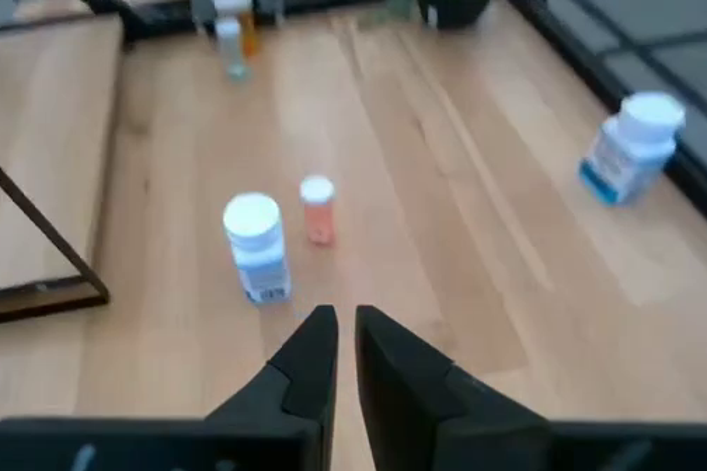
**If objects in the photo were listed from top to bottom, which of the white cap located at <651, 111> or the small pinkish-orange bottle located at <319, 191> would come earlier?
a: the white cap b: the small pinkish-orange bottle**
a

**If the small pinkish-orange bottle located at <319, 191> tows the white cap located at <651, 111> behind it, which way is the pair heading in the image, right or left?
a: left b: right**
a

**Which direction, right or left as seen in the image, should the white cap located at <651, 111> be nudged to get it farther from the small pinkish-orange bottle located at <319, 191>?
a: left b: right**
b

